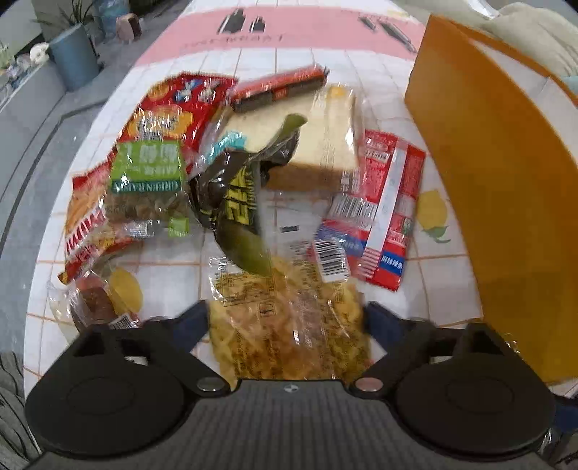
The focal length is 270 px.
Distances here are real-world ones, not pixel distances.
distance from point <474, 294> to point <158, 47> is roughly 54.2 centimetres
Of point <275, 359> and point <190, 41>, the lower depth value goes to point <275, 359>.
The estimated depth of point <451, 411> from the camera is 4.3 centimetres.
From where the picture was taken, point <158, 47> is about 33.0 centimetres away.
Measured point to point, point <495, 232> and point <275, 359> are 15.7 centimetres apart.
